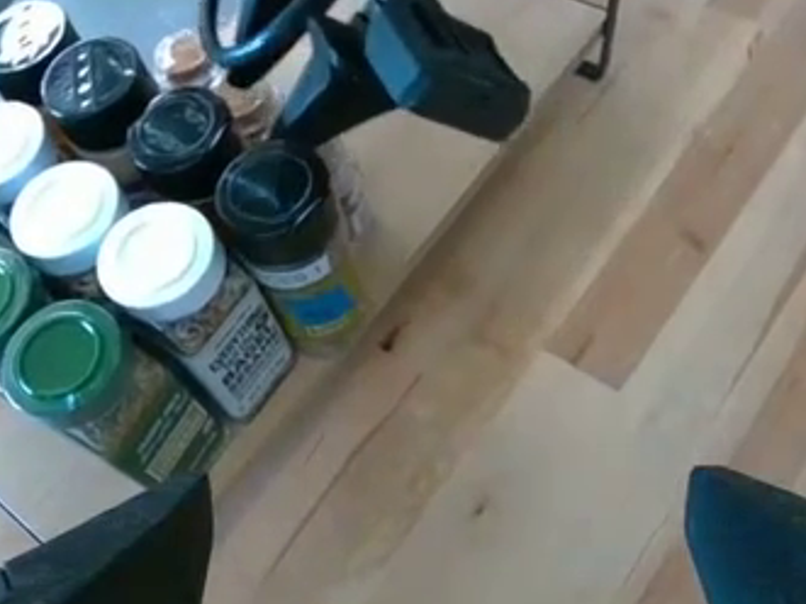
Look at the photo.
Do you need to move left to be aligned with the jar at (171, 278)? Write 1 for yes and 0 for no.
1
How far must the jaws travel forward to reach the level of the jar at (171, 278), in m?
The jar at (171, 278): 0.175 m.
